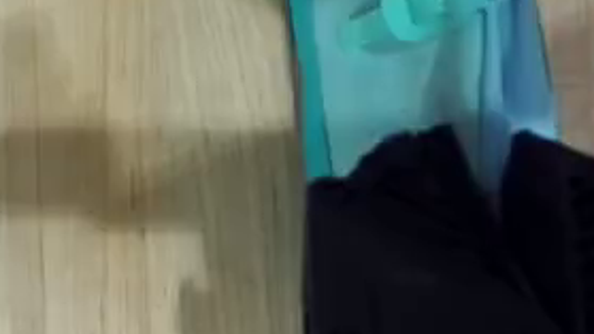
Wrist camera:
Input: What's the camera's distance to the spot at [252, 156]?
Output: Its depth is about 0.276 m.
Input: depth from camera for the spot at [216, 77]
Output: The spot at [216, 77] sits about 0.276 m away.
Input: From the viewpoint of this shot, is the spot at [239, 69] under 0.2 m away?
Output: no
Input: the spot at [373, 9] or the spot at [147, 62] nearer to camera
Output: That would be the spot at [373, 9].
